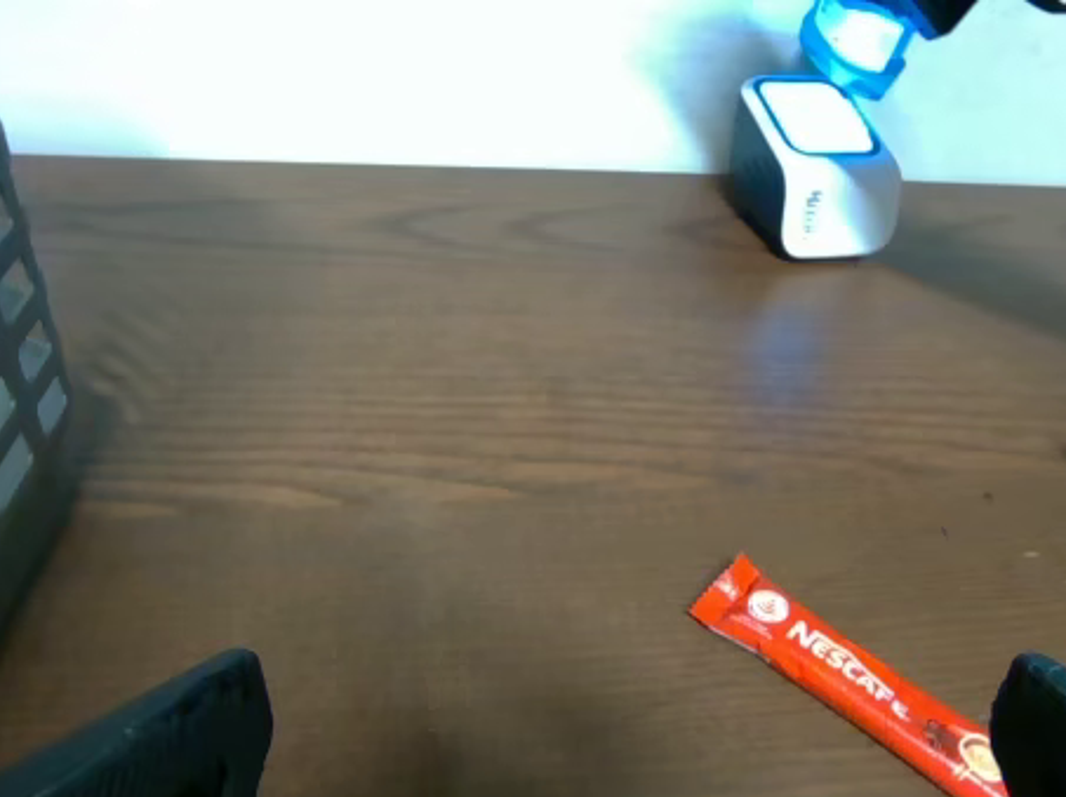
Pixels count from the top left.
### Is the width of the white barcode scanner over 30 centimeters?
Nope

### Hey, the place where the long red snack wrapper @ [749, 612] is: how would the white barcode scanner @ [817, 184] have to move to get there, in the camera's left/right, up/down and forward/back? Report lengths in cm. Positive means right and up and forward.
-7.6, -22.1, -20.5

